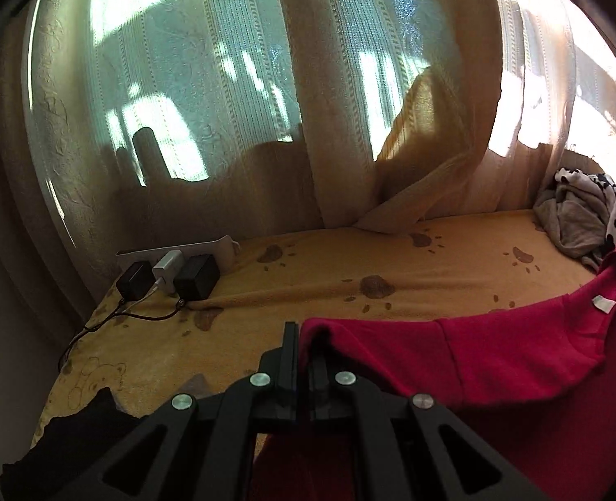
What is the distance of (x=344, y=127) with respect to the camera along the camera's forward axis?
29.2 cm

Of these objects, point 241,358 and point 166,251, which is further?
point 166,251

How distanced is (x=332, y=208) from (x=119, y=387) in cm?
39.8

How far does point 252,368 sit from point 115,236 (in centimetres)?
42.1

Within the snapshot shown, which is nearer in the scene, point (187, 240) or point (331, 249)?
point (331, 249)

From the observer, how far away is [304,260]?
14.40 inches

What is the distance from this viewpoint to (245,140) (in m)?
0.354

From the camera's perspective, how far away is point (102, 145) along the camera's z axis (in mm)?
341

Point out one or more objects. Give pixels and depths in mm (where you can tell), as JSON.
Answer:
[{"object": "yellow bed", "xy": [346, 263], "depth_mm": 345}, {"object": "red shirt", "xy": [510, 361]}]

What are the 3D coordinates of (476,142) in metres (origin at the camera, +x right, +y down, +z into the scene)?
(0.206, -0.134, 0.237)

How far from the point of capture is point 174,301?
0.313 metres

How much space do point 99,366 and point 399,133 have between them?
0.504 meters

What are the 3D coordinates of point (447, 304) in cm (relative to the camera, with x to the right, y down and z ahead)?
(16.1, 6.0, 25.4)

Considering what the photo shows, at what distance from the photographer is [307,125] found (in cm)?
30.0

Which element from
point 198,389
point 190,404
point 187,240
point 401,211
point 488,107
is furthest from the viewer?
point 187,240

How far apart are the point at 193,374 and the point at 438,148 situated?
391 millimetres

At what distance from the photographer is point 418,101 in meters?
0.249

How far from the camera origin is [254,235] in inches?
17.15
